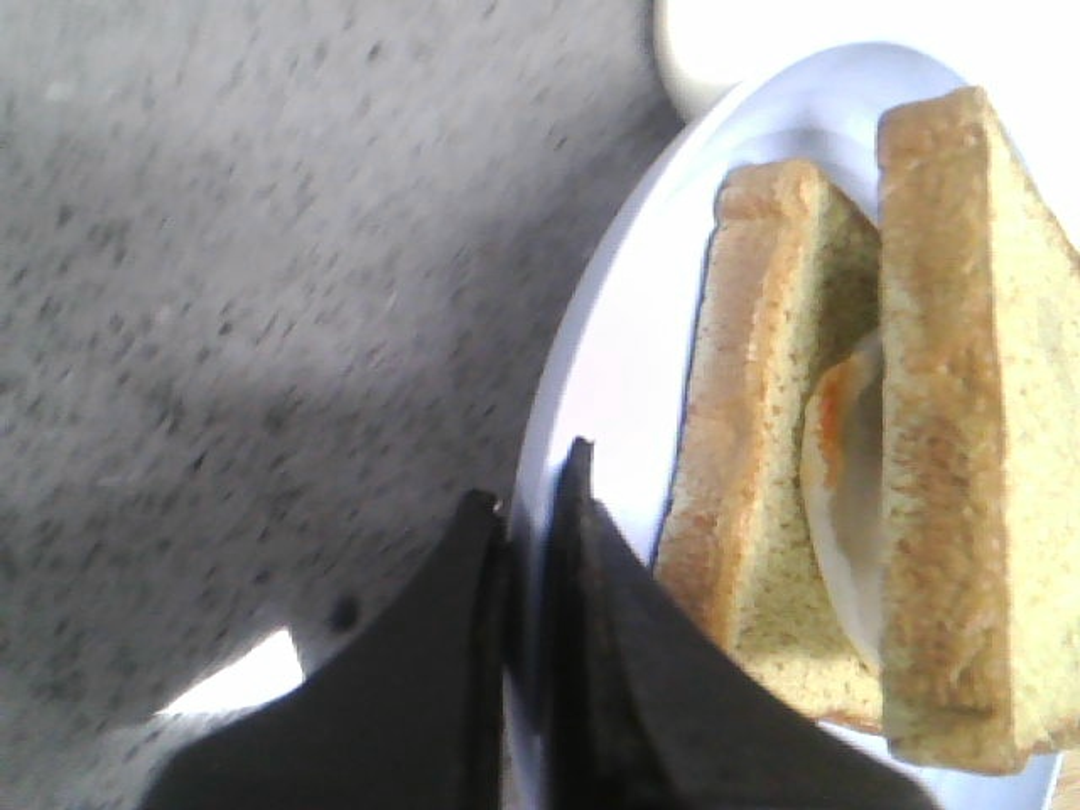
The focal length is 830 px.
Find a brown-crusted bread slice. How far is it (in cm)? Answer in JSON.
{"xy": [981, 265], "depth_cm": 15.6}
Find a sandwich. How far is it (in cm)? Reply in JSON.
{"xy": [871, 539], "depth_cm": 17.1}
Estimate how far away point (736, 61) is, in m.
0.253
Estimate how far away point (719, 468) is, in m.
0.171
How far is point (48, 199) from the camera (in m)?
0.164
